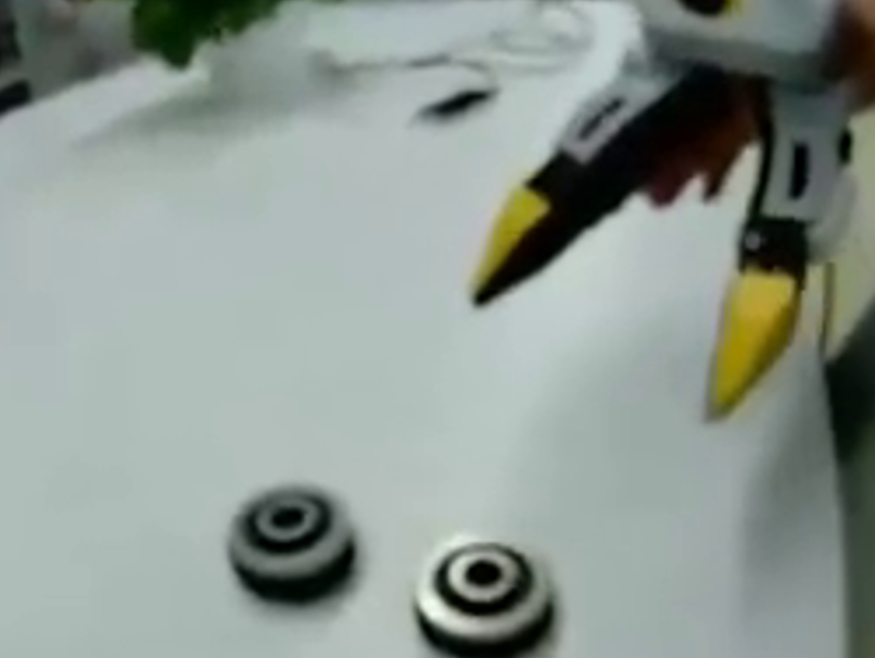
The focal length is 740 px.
<question>Tell me if the small wheel @ (288,537) is wider than 8 centimeters. (Y/N)</question>
<answer>N.</answer>
<question>Depth reading at the small wheel @ (288,537)? Use cm. Answer in a sentence.</question>
<answer>That's 23.5 centimeters.</answer>
